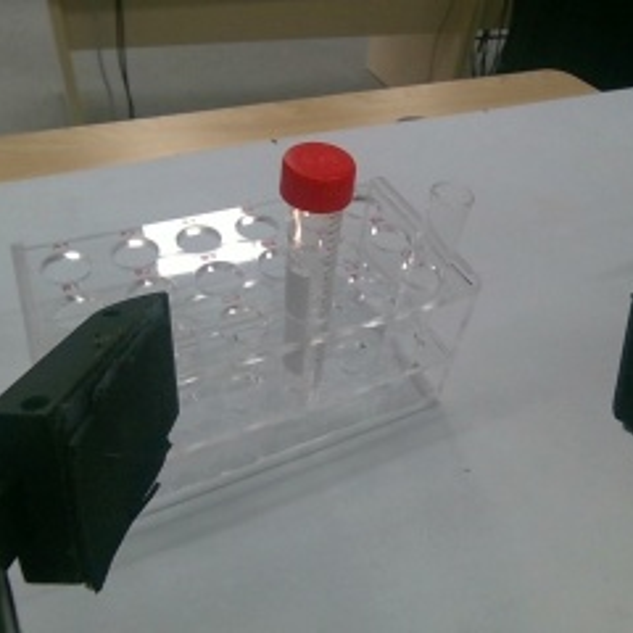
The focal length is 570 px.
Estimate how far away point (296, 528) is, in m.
0.215
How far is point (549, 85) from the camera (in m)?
0.612
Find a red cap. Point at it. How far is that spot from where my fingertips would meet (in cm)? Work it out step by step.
Where the fingertips would meet: pixel (388, 326), depth ≈ 11.2 cm
Red cap: pixel (320, 167), depth ≈ 15.7 cm
Forward = object depth - fingertip depth = 15.7 - 11.2 = 4.5 cm
Right of the fingertips ≈ -1.4 cm
Down from the fingertips ≈ -4.3 cm
Total distance = √(forward² + right² + down²) = √(4.5² + (-1.4)² + (-4.3)²) = 6.4 cm
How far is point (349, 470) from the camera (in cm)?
23.5
